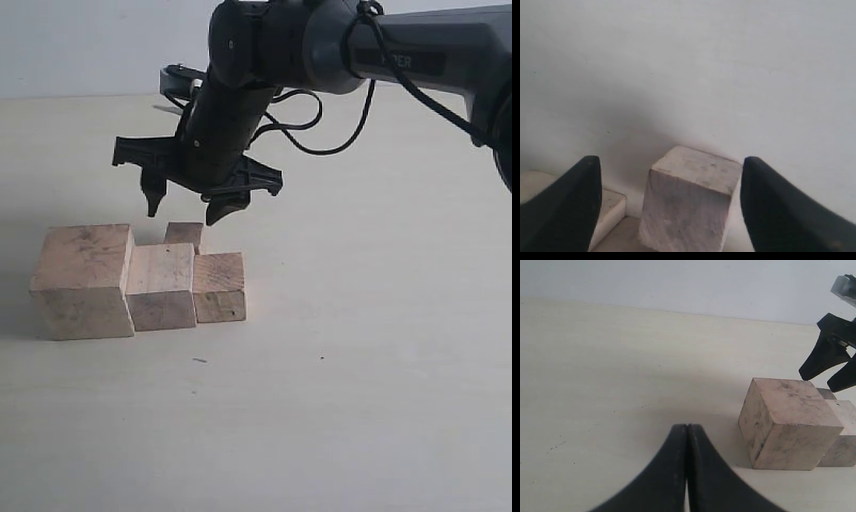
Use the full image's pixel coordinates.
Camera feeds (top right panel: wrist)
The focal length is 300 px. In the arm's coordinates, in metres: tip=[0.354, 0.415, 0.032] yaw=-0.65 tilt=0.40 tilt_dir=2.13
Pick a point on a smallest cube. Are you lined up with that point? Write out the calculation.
Smallest cube: at (689, 203)
Going straight down, the gripper lands at: (699, 136)
Offset right in the picture ≈ 0.008 m (as if seen from straight overhead; perspective puts the point's pixel left of the landing spot)
Offset up in the picture ≈ -0.015 m
Picture right, in the arm's axes = (cos(yaw), sin(yaw)) = (cos(-0.65), sin(-0.65)) = (0.796, -0.605)
Picture up, in the arm's axes = (-sin(yaw), cos(yaw)) = (0.605, 0.796)
Move = offset right × picture right + offset up × picture up = 0.008 × (0.796, -0.605) + (-0.015) × (0.605, 0.796) = (-0.003, -0.017) m
New position = tip + move = (0.354, 0.415) + (-0.003, -0.017) = (0.351, 0.398) m
Length of the move = √((-0.003)² + (-0.017)²) = 0.017 m
Lined up (within 0.02 m)? 0.017 < 0.02, so yes
